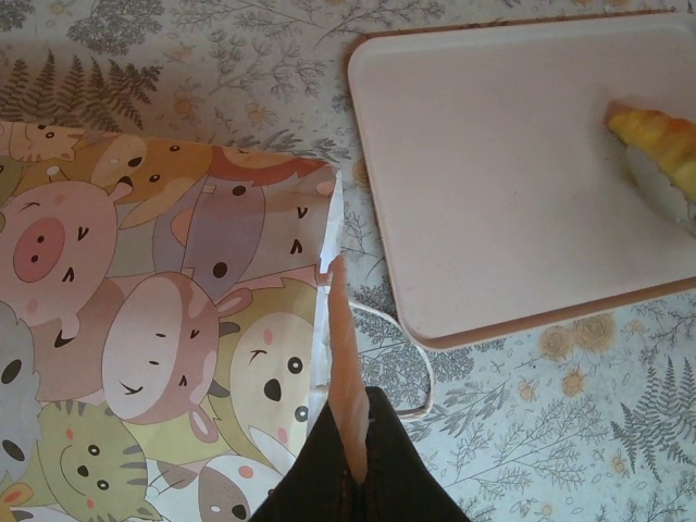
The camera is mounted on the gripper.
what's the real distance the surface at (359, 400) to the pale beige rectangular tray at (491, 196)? 32.8 cm.
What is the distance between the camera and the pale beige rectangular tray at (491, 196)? 37.3 cm.
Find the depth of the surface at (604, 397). 37.2 cm.
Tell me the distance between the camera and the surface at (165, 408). 14.3 cm.
